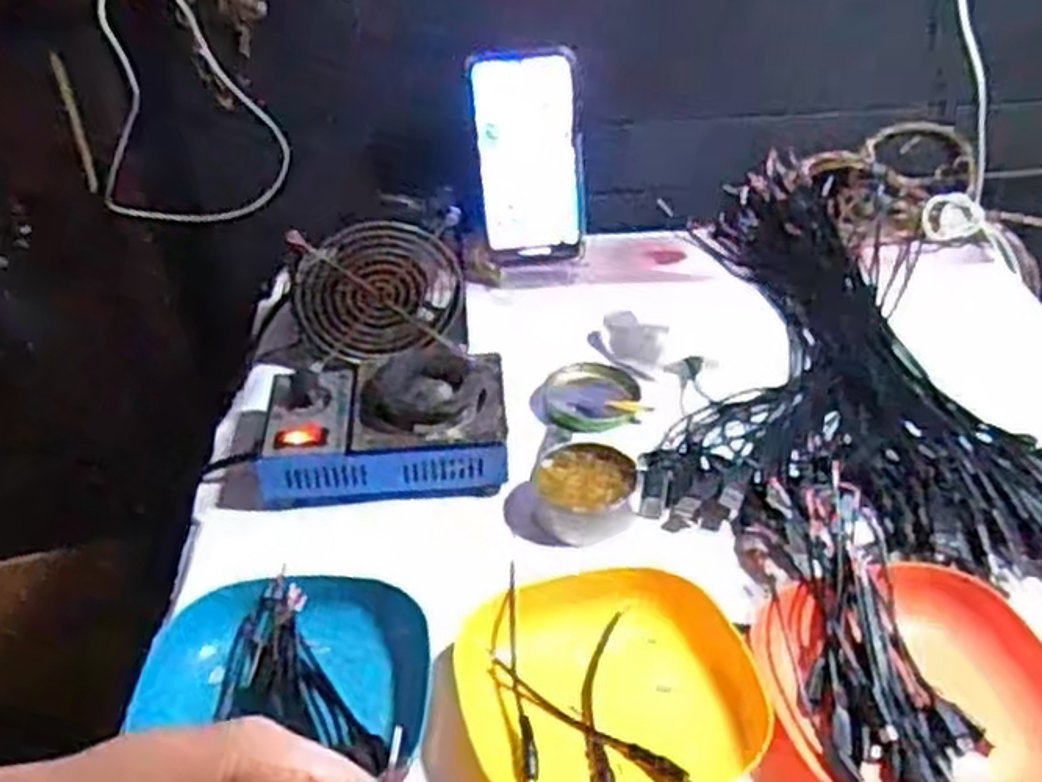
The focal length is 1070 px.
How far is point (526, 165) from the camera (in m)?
0.81
